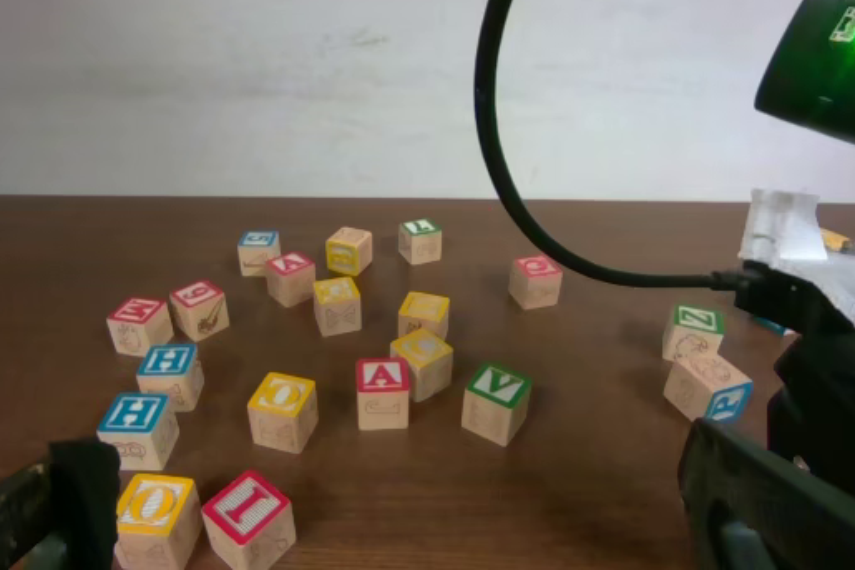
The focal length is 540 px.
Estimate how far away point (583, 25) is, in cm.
52.2
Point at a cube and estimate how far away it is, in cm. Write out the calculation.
Position in the image: (140, 427)
Edge pixels: (98, 432), (178, 432)
Apparent size = 178 - 98 = 80 px
True size ≈ 4.3 cm
Depth = focal length · true size / apparent size = 540 · 4.3 / 80 = 29.0 cm
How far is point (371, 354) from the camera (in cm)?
38.5
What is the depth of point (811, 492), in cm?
6.5
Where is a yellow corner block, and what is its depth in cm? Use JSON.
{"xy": [284, 389], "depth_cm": 31.0}
